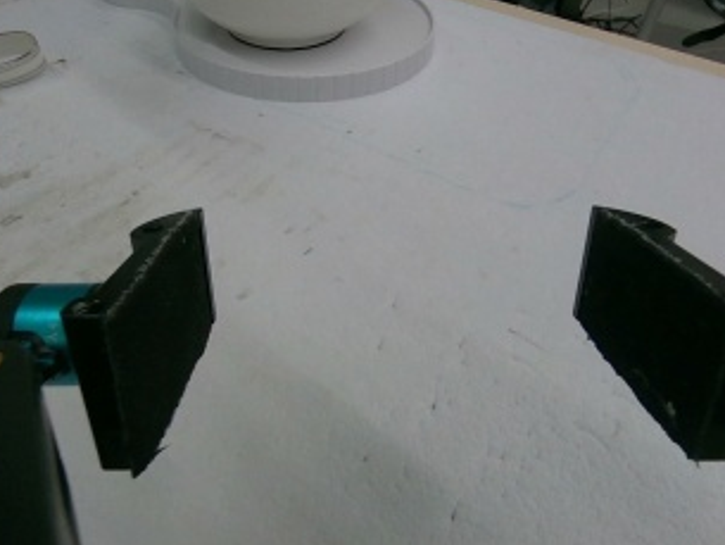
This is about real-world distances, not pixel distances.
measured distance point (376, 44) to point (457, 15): 0.105m
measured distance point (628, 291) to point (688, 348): 0.016m
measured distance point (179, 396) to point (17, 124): 0.239m
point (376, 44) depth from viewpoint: 0.307m
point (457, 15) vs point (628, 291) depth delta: 0.280m
